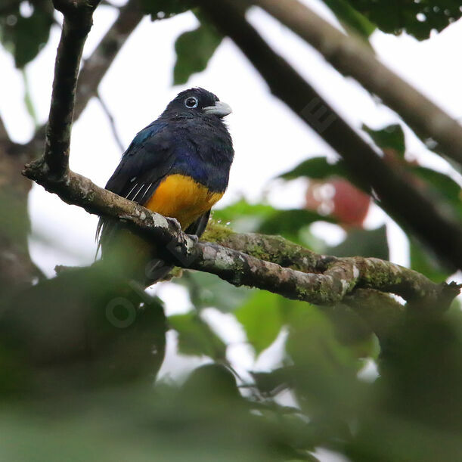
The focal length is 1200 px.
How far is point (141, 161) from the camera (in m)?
1.053
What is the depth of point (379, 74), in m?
0.475
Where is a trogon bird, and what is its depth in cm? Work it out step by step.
Location: (170, 177)
Opposite edges: (119, 270), (215, 95)
Apparent span = sqrt((215 - 119)^2 + (270 - 95)^2) = 200 px
Actual span ≈ 17.5 cm
Depth = focal length * actual span / apparent span = 1200 * 17.5 / 200 = 105.0 cm
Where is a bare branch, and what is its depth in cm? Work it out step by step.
Location: (249, 267)
Opposite edges: (26, 174), (444, 307)
Apparent span = sqrt((444 - 26)^2 + (307 - 174)^2) = 439 px
Actual span ≈ 29.2 cm
Depth = focal length * actual span / apparent span = 1200 * 29.2 / 439 = 79.8 cm
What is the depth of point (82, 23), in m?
0.612
